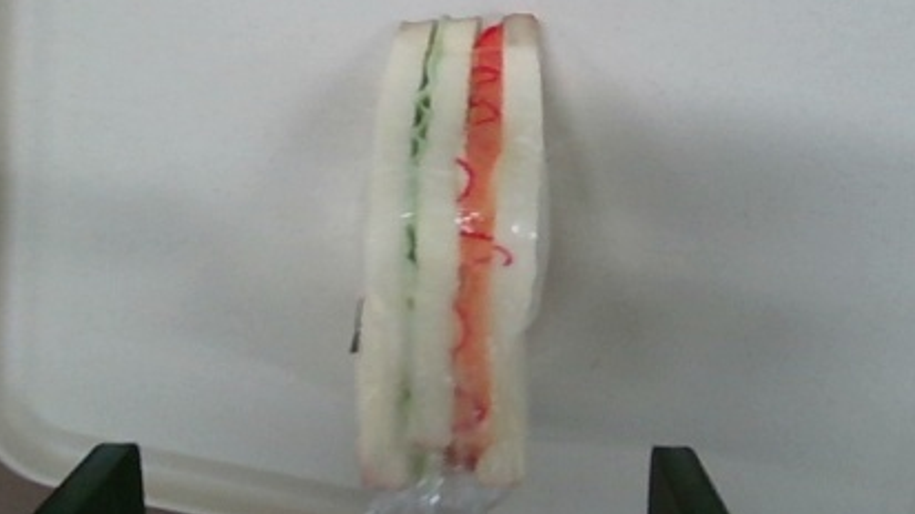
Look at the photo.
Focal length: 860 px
Input: The tray at pixel column 818, row 173: nearer than 0.11 metres to the end effector's fingertips? Format: JSON
Output: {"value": false}
Input: Is the gripper currently to the right of the sandwich at pixel column 457, row 262, so that it must move left? Format: JSON
Output: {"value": false}
Input: From what the wrist cam shows, up or down to be dead-on the sandwich at pixel column 457, row 262? Format: JSON
Output: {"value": "up"}
Input: From the tips of the fingers, how far forward along the approach axis is the sandwich at pixel column 457, row 262 (metres)? Format: JSON
Output: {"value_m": 0.061}
